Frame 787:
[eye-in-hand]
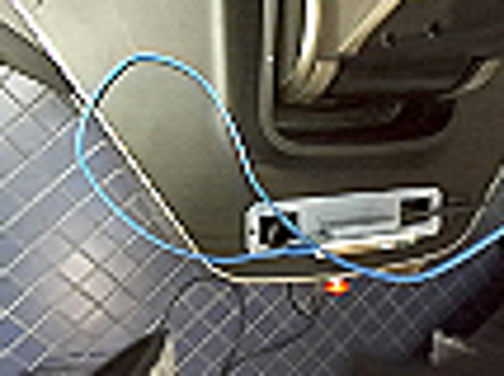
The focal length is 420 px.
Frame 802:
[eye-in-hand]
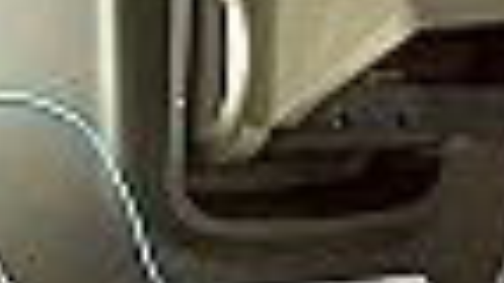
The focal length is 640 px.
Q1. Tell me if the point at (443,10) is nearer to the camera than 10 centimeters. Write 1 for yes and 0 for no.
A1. 0

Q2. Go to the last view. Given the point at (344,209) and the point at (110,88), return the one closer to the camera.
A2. The point at (110,88)

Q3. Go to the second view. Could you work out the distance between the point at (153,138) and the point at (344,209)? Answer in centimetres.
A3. 14.7 centimeters

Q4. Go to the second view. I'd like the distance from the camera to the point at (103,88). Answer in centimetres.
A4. 37.7 centimeters

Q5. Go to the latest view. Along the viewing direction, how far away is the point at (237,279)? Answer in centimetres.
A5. 42.4 centimeters

